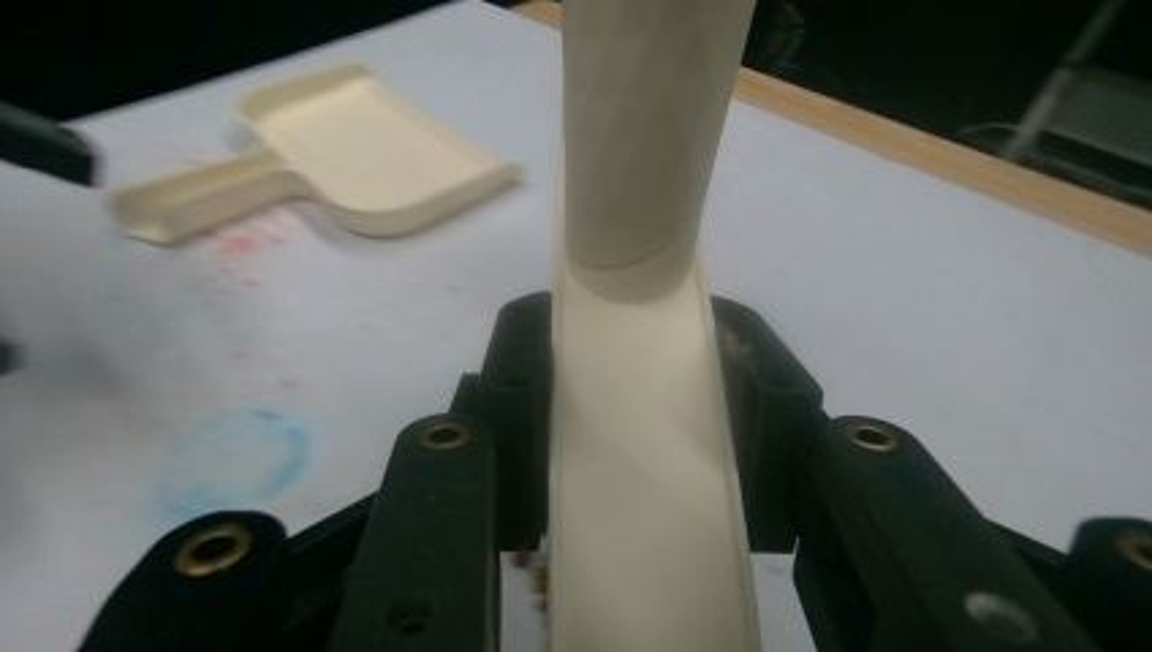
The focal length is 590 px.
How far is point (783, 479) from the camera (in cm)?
8.2
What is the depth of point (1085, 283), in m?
0.303
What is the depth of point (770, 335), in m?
0.094
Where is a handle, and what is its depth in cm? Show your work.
Location: (177, 207)
Opposite edges: (201, 170), (217, 225)
Apparent size = √((217 − 201)² + (225 − 170)²) = 57 px
Real size ≈ 2.9 cm
Distance from the camera = focal length × real size / apparent size = 590 × 2.9 / 57 = 30.0 cm
